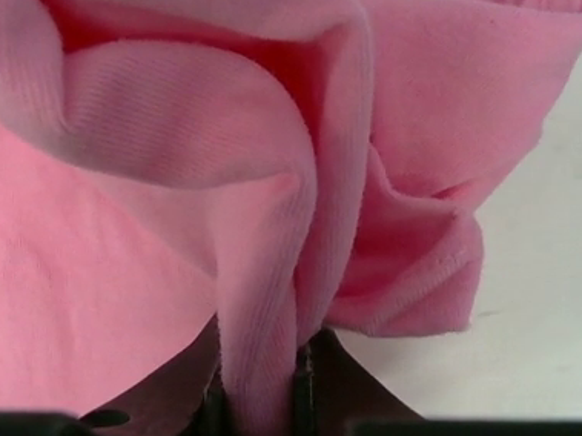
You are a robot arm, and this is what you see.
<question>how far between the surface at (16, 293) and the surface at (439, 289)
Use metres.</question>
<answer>0.12 m</answer>
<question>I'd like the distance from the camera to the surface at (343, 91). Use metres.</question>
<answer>0.11 m</answer>
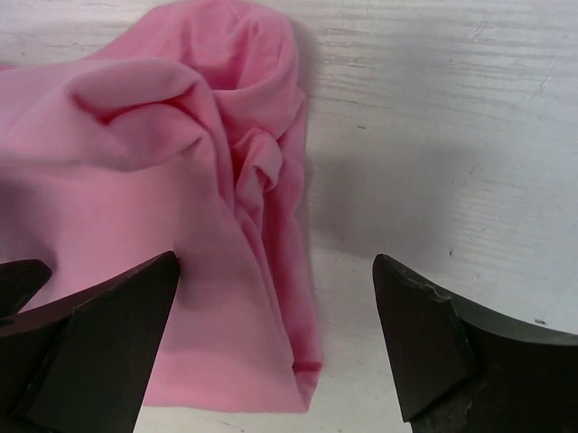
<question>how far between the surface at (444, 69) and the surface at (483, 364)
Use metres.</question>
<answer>0.11 m</answer>
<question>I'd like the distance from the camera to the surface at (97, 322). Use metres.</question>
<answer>0.09 m</answer>
